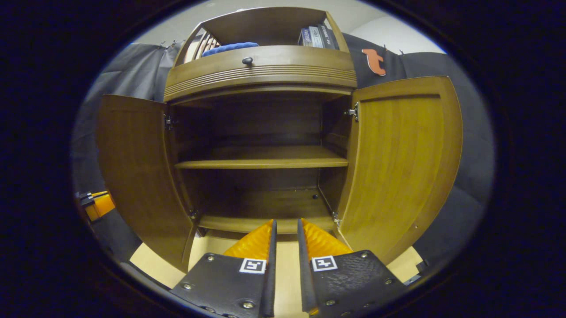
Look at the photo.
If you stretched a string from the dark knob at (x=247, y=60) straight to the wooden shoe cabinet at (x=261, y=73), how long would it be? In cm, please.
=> The distance from the dark knob at (x=247, y=60) to the wooden shoe cabinet at (x=261, y=73) is 5 cm.
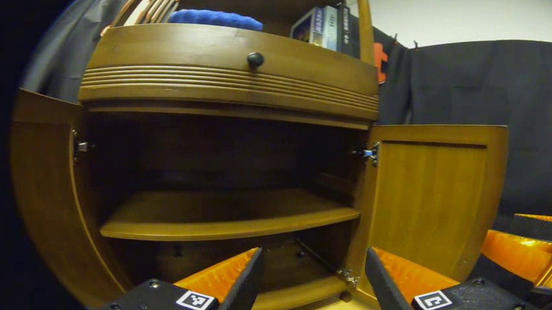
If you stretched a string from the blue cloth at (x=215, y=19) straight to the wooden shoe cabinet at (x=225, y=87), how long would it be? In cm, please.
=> The distance from the blue cloth at (x=215, y=19) to the wooden shoe cabinet at (x=225, y=87) is 16 cm.
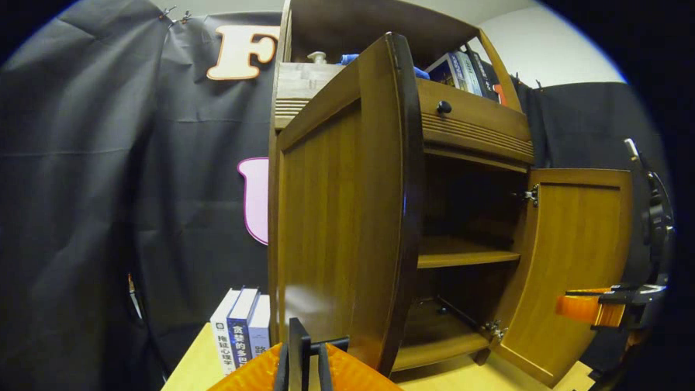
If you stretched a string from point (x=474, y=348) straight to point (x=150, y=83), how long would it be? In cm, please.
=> The distance from point (x=474, y=348) to point (x=150, y=83) is 119 cm.
